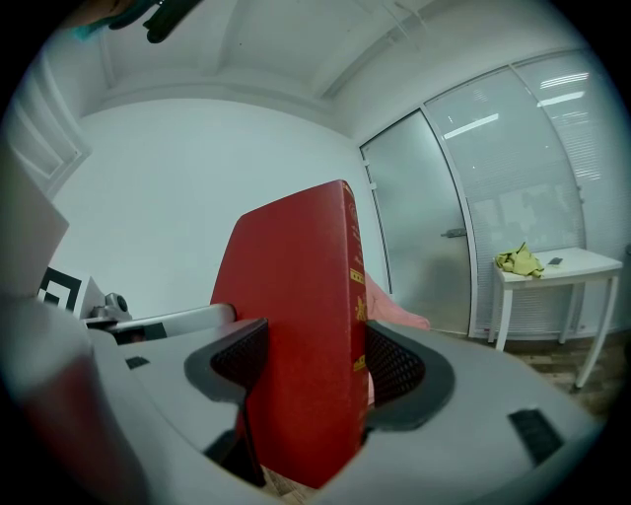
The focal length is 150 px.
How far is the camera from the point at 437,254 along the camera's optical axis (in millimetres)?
1200

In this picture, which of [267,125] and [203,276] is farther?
[267,125]

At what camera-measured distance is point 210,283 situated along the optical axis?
76.6 cm

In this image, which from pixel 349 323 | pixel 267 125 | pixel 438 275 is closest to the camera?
pixel 349 323

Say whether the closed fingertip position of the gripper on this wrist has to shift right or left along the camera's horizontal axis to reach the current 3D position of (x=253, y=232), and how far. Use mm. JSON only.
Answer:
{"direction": "left", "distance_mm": 54}

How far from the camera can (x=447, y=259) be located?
3.692ft

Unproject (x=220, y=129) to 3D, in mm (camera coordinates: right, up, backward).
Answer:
(-760, 940, -857)

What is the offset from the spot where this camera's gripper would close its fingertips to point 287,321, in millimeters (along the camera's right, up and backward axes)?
(-13, 4, 13)

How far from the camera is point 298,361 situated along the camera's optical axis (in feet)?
0.254

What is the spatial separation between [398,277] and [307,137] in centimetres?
182.6

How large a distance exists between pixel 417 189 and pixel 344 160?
2.856 feet

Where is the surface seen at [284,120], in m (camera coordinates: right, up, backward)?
(-0.325, 1.282, -1.196)

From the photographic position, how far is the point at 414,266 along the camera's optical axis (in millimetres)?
1408

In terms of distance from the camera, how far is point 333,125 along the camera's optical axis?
1646mm

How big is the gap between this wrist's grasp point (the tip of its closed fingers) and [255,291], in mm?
46

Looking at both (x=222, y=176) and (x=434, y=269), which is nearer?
(x=222, y=176)

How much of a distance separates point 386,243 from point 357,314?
1.762 metres

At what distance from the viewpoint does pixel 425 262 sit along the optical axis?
130.5 centimetres

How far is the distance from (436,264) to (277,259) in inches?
64.08

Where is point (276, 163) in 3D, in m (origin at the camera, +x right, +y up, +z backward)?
(-0.333, 0.708, -1.106)

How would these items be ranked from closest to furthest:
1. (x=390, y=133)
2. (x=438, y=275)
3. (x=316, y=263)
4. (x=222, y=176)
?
(x=316, y=263), (x=222, y=176), (x=438, y=275), (x=390, y=133)

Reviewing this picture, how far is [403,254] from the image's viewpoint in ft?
4.913

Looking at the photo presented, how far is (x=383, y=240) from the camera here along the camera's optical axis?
1680mm

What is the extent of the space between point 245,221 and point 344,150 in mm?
1914

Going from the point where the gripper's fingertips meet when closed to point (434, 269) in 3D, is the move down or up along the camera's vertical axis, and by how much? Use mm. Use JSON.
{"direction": "down", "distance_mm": 152}

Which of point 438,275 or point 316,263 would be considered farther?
point 438,275

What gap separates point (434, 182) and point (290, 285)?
1.652 meters
